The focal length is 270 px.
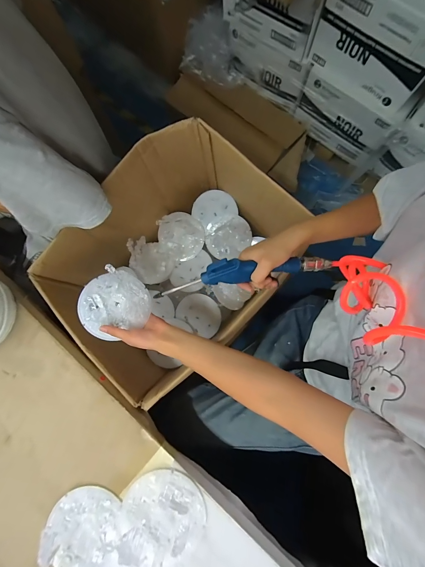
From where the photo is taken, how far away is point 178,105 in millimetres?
1201

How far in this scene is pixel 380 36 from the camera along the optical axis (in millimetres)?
803

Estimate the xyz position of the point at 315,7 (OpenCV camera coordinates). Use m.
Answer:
(0.324, -0.863, 0.842)

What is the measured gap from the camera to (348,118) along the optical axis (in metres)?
1.045

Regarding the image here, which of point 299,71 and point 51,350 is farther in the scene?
point 299,71

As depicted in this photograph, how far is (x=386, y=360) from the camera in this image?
1.024ft

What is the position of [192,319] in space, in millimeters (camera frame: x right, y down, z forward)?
(-56, 100, 759)

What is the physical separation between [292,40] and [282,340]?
3.474 feet

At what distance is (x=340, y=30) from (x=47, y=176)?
1.038 m

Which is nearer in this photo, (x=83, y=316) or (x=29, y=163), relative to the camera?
(x=29, y=163)

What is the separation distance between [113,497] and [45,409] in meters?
0.183

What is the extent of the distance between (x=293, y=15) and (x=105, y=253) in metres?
0.992

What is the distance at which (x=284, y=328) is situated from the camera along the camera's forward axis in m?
0.622

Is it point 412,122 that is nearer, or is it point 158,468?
point 158,468

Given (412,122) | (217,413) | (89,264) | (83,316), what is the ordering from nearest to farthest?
(83,316) < (217,413) < (89,264) < (412,122)

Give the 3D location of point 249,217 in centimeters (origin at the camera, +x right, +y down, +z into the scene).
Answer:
(10.4, -18.6, 75.3)

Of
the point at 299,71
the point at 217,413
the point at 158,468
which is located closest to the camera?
the point at 158,468

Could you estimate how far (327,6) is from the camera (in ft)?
2.744

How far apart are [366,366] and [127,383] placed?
46.9cm

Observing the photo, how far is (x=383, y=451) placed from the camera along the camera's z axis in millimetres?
240

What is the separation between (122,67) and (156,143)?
1290mm

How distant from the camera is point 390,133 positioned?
0.977 metres

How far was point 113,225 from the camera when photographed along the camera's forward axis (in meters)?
0.664
